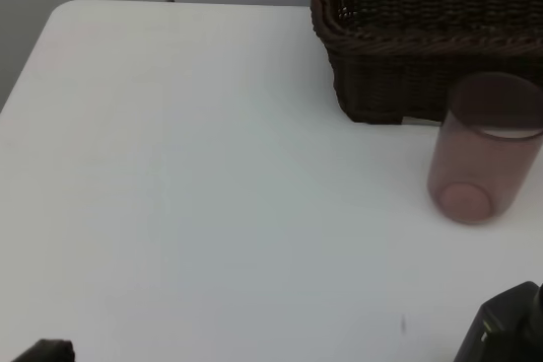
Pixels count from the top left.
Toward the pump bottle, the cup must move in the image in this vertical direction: down.
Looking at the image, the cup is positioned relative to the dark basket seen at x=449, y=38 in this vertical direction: down.
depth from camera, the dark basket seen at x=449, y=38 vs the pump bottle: farther
